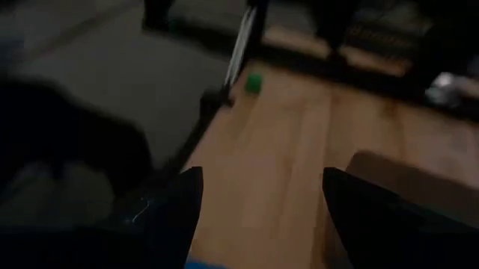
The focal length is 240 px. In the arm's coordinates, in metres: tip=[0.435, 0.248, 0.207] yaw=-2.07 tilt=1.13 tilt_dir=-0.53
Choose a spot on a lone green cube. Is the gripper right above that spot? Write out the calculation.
Lone green cube: at (254, 82)
Spot straight below the gripper: below the image
Error right in the image ≈ 0.025 m
Error up in the image ≈ 0.339 m
Image right, in the arm's axes = (cos(yaw), sin(yaw)) = (cos(-2.07), sin(-2.07)) = (-0.479, -0.878)
Image up, in the arm's axes = (-sin(yaw), cos(yaw)) = (0.878, -0.479)
Move = error right * image right + error up * image up = 0.025 * (-0.479, -0.878) + 0.339 * (0.878, -0.479) = (0.286, -0.184) m
New position = tip + move = (0.435, 0.248) + (0.286, -0.184) = (0.721, 0.064) m
Length of the move = sqrt(0.286^2 + (-0.184)^2) = 0.340 m
Lined up (within 0.02 m)? 0.340 >= 0.02, so no
